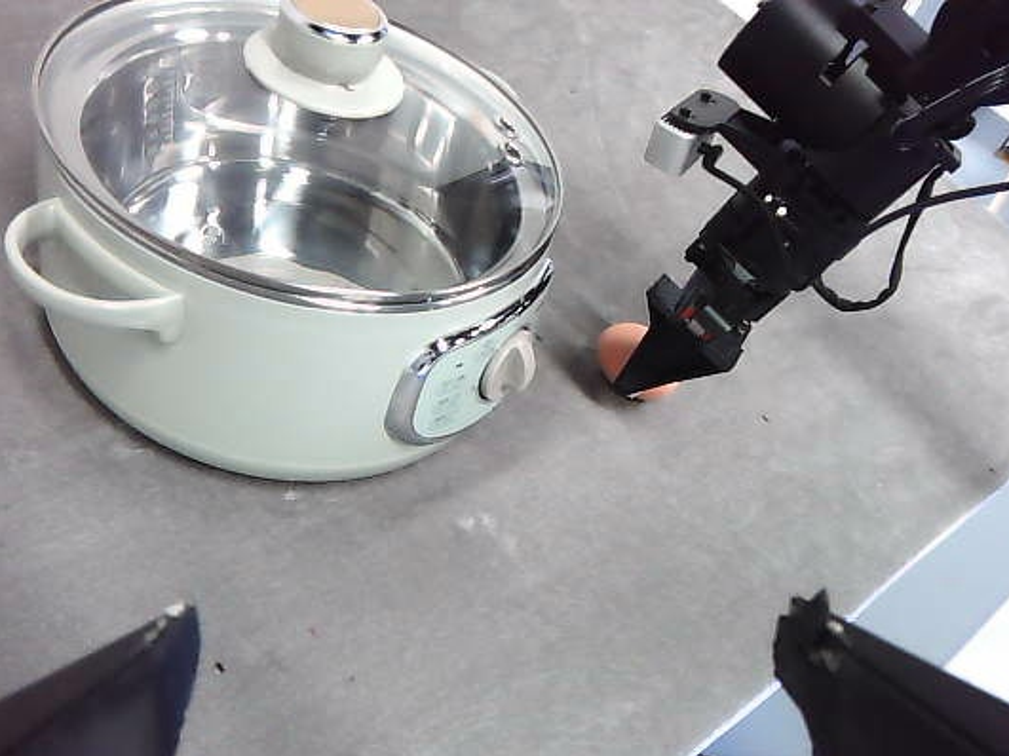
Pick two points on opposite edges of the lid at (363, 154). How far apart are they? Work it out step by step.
Physical span ≈ 23.4 cm
Edge pixels: (56, 154), (552, 154)
Span in the image = 552 - 56 = 496 px
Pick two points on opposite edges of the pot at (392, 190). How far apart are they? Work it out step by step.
Physical span ≈ 22.2 cm
Edge pixels: (41, 190), (548, 280)
Span in the image = √((548 - 41)² + (280 - 190)²) = 515 px
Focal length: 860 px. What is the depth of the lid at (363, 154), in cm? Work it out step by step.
Depth = focal length × physical span / span in the image = 860 × 23.4 / 496 = 40.6 cm
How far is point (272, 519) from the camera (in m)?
0.428
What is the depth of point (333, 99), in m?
0.366
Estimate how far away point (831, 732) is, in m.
0.117
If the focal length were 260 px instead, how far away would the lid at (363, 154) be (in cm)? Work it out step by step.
Depth = focal length × physical span / span in the image = 260 × 23.4 / 496 = 12.3 cm
